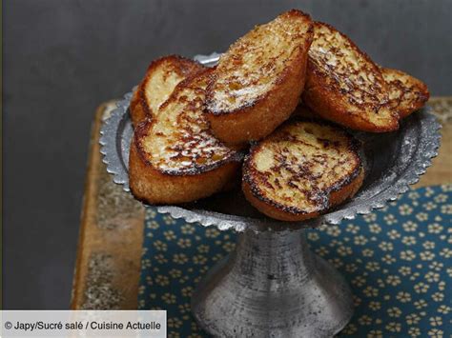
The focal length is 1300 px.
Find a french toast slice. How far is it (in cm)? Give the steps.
Pixel: (259, 79)
Endpoints: (220, 139), (302, 12)
Size in the image = √((302 − 220)² + (139 − 12)²) = 151 px
True size ≈ 9.5 cm
Distance = focal length × true size / size in the image = 1300 × 9.5 / 151 = 81.8 cm
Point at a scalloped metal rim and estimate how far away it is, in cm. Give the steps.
Pixel: (268, 225)
Endpoints: (108, 170), (417, 179)
Size in the image = √((417 − 108)² + (179 − 170)²) = 309 px
True size ≈ 19.7 cm
Distance = focal length × true size / size in the image = 1300 × 19.7 / 309 = 82.9 cm
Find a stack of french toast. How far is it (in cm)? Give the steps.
Pixel: (266, 121)
Endpoints: (132, 149), (423, 87)
Size in the image = √((423 − 132)² + (149 − 87)²) = 298 px
True size ≈ 19.1 cm
Distance = focal length × true size / size in the image = 1300 × 19.1 / 298 = 83.3 cm
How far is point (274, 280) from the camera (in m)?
0.918
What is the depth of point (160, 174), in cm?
81.0
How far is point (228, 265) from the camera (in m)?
0.948
